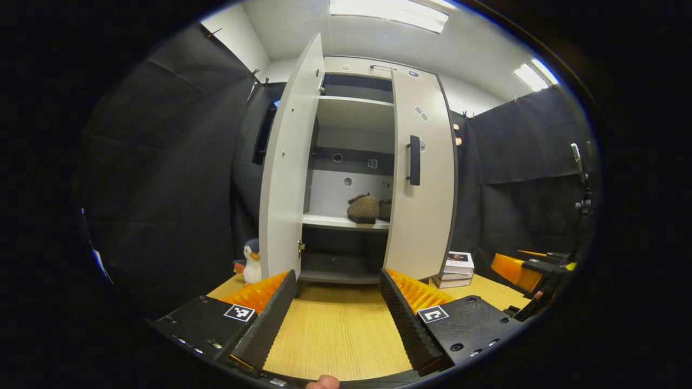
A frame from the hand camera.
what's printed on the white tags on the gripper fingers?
they have black, blocky square marker patterns on them.

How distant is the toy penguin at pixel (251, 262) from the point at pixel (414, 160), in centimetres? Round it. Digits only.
64

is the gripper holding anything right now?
no, the jaws are open and there's nothing between them.

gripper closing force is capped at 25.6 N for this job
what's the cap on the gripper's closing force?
the closing force is capped at 25.6 N.

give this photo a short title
open cabinet on a wooden table

